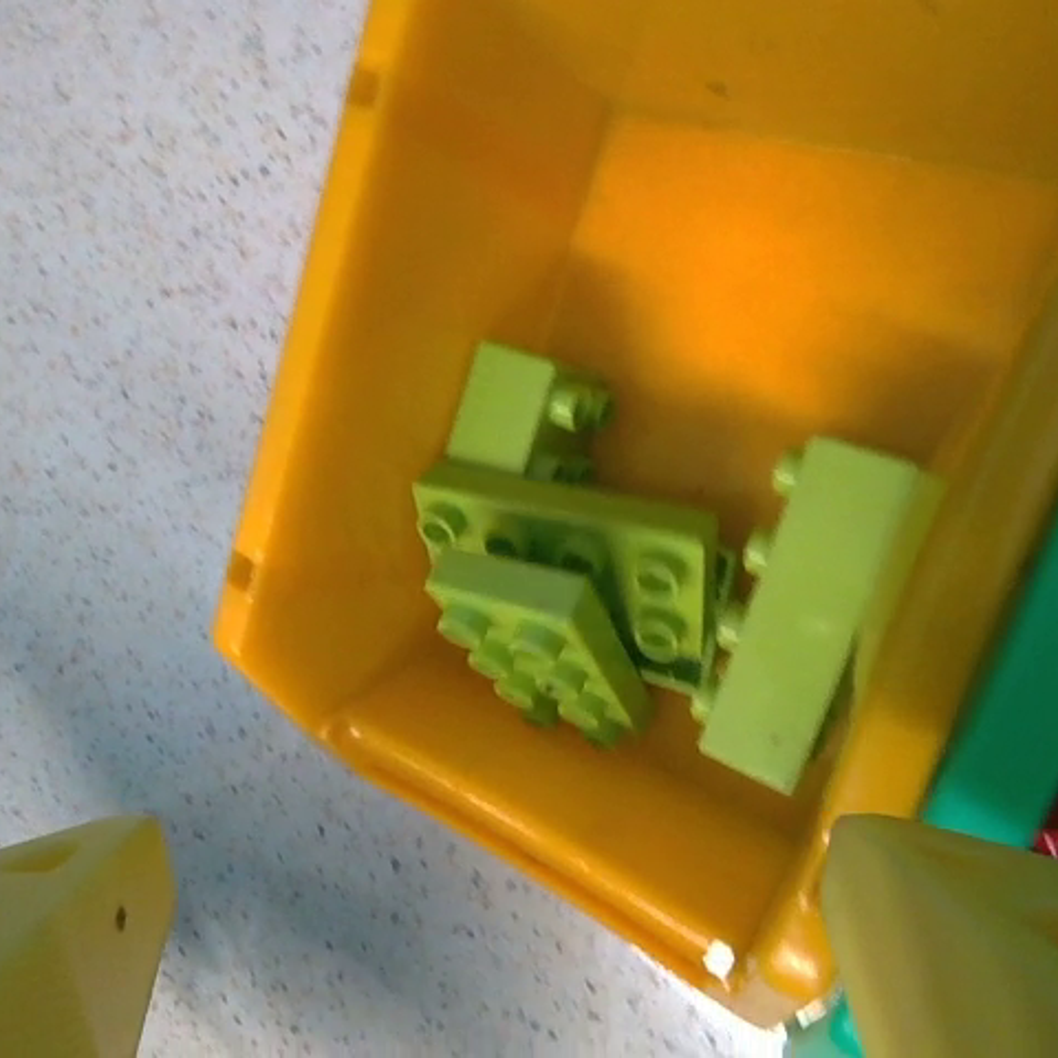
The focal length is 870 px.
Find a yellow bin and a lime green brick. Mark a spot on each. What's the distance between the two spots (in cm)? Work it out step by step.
Yellow bin: at (871, 221), depth ≈ 17.5 cm
Lime green brick: at (534, 629), depth ≈ 16.3 cm
Difference in the image plane ≈ 10.8 cm
Depth difference = 17.5 - 16.3 = 1.2 cm
Total distance = √(difference in the image plane² + depth difference²) = √(10.8² + 1.2²) = 10.9 cm
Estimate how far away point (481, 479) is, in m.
0.181
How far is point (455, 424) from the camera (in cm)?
19.1
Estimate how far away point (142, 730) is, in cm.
30.1
